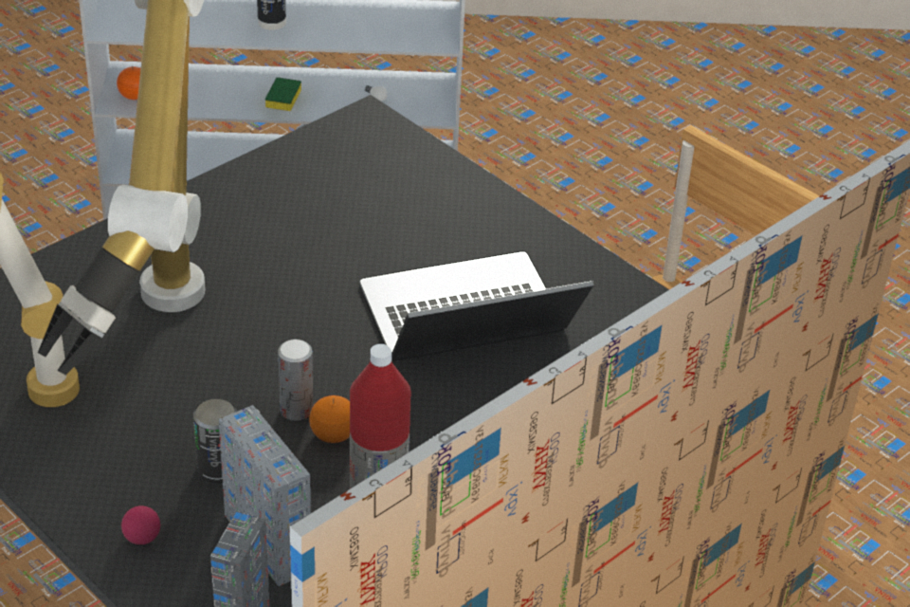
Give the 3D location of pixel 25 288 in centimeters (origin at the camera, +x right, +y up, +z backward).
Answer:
(-65.4, 2.2, -269.3)

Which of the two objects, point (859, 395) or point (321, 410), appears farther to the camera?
point (859, 395)

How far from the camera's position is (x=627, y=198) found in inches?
191.92

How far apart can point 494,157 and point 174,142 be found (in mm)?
2455

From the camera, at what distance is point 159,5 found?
2716 millimetres

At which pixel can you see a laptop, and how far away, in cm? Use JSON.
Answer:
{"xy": [471, 317], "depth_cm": 284.6}

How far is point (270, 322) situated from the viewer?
9.895ft

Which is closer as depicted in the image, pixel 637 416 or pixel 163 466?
pixel 637 416

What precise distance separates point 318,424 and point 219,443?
17.3cm

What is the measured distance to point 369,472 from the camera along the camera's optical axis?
2605mm

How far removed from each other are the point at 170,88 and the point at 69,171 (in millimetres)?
2322

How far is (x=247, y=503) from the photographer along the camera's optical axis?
2.560 metres

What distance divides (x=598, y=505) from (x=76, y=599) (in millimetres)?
1661

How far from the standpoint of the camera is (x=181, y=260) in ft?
9.809

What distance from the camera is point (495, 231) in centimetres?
323.4

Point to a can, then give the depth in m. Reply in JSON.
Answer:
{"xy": [296, 379], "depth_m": 2.773}

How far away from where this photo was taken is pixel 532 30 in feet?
18.129

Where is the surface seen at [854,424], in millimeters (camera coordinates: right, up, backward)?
(953, -288, -4221)

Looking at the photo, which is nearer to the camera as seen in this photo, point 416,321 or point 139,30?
point 416,321
